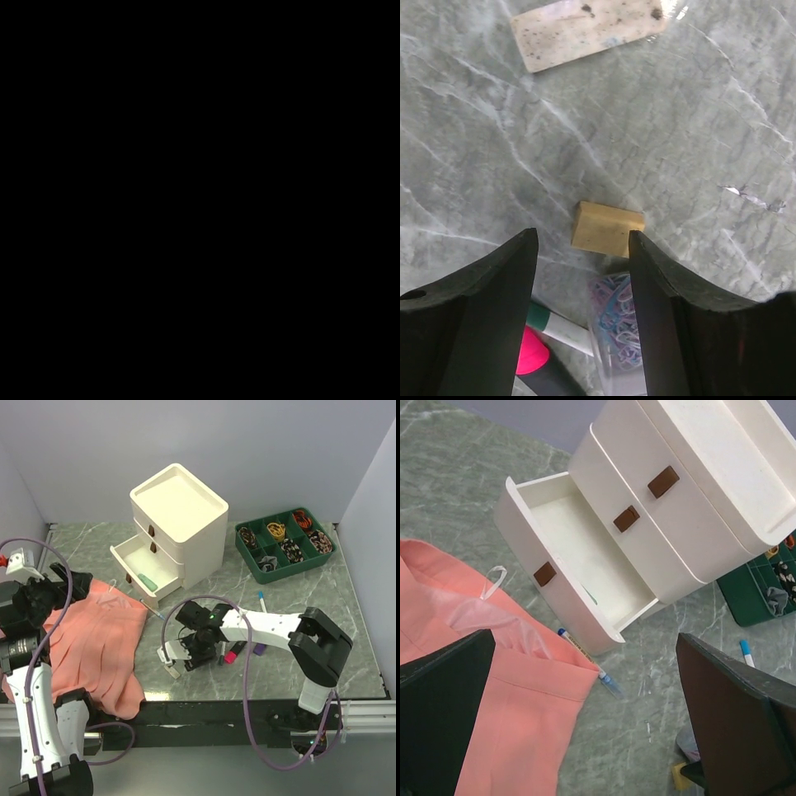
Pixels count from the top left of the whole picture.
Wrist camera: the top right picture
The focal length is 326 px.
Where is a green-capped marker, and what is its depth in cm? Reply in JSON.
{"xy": [558, 326], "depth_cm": 19.4}
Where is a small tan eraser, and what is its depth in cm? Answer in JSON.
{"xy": [607, 228], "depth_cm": 15.8}
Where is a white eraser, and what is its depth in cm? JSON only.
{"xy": [586, 29], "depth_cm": 11.8}
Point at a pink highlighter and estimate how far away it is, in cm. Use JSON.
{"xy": [531, 356], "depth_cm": 19.5}
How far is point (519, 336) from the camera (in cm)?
11.8
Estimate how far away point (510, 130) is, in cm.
14.5
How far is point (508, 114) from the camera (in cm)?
14.1
